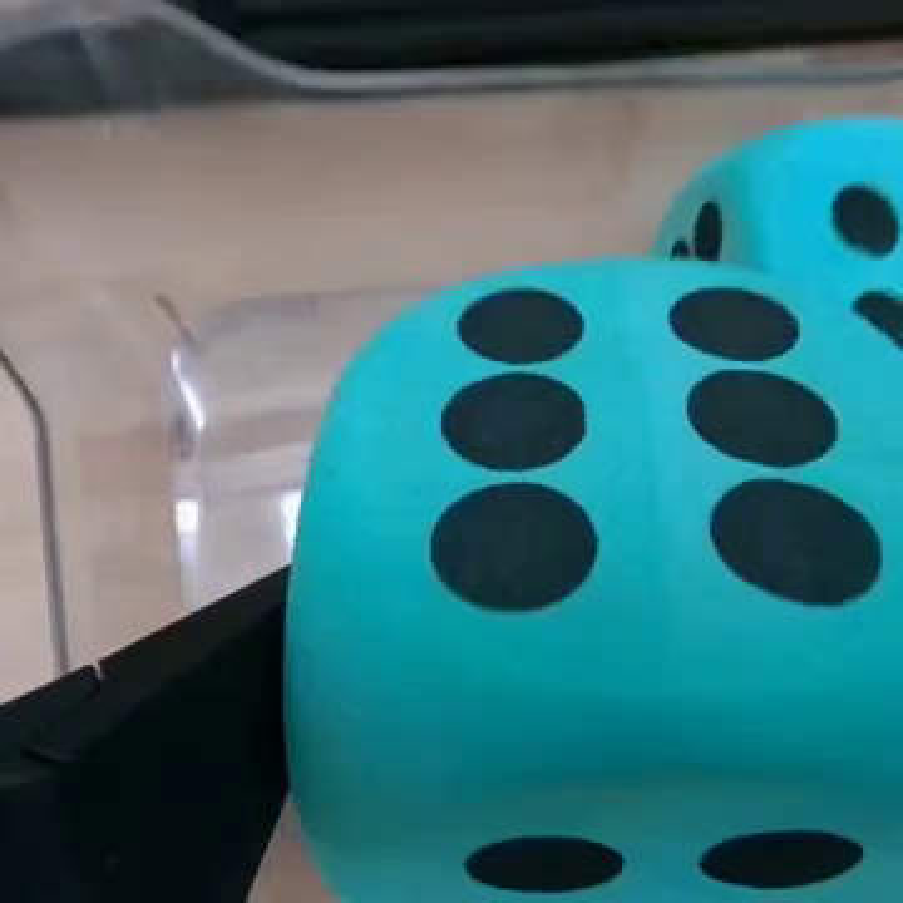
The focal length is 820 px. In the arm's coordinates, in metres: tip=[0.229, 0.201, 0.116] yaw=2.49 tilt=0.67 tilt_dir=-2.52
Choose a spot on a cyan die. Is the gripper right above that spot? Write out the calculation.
Cyan die: at (638, 502)
Going straight down, the gripper lands at: (642, 601)
Offset right in the image ≈ -0.010 m
Offset up in the image ≈ 0.006 m
Image right, in the arm's axes = (cos(yaw), sin(yaw)) = (cos(2.49), sin(2.49)) = (-0.795, 0.606)
Image up, in the arm's axes = (-sin(yaw), cos(yaw)) = (-0.606, -0.795)
Move = offset right × image right + offset up × image up = -0.010 × (-0.795, 0.606) + 0.006 × (-0.606, -0.795) = (0.004, -0.011) m
Goal = tip + move = (0.229, 0.201) + (0.004, -0.011) = (0.233, 0.190) m
Distance to move = √(0.004² + (-0.011)²) = 0.012 m
Lined up (within 0.02 m)? 0.012 < 0.02, so yes
